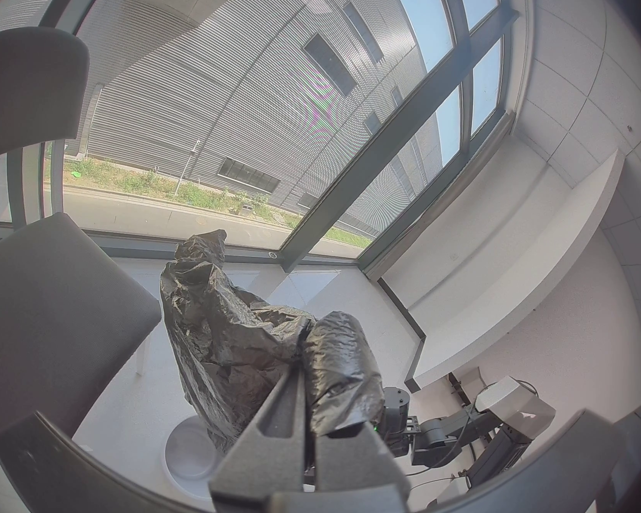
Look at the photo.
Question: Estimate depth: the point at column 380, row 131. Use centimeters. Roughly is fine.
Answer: 110 centimeters

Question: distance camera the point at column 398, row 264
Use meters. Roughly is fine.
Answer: 2.74 meters

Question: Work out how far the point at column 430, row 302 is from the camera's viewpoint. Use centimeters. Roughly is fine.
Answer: 253 centimeters

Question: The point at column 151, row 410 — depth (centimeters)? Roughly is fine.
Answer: 39 centimeters

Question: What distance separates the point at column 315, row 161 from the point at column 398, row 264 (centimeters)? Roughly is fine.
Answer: 212 centimeters

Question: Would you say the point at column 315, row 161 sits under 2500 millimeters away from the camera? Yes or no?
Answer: yes

